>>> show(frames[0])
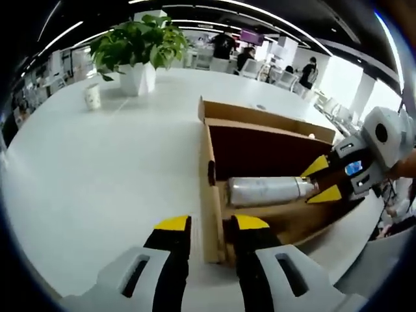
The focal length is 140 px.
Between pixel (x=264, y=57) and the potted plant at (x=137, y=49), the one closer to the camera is the potted plant at (x=137, y=49).
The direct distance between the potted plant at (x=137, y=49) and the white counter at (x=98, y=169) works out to 35 centimetres.
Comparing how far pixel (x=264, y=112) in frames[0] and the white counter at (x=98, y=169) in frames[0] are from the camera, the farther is pixel (x=264, y=112) in frames[0].
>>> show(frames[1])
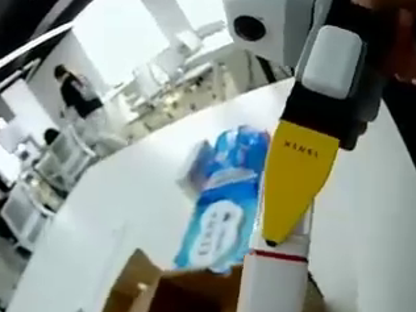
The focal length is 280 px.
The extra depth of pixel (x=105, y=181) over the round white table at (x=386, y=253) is 69 centimetres.
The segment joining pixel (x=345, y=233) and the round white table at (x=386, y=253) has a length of 6 centimetres.
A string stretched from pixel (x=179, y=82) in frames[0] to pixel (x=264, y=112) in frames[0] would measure 44 centimetres.
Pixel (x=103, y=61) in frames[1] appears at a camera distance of 542 centimetres.
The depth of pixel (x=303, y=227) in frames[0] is 18 centimetres.
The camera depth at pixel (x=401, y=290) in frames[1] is 20 centimetres.
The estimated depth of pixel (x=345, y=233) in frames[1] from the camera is 29 centimetres.
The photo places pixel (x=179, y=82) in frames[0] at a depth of 56 centimetres.
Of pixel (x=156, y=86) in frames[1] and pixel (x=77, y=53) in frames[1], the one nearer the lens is pixel (x=156, y=86) in frames[1].
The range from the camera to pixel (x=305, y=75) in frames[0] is 238 centimetres.
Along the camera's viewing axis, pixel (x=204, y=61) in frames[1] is 240 centimetres out.
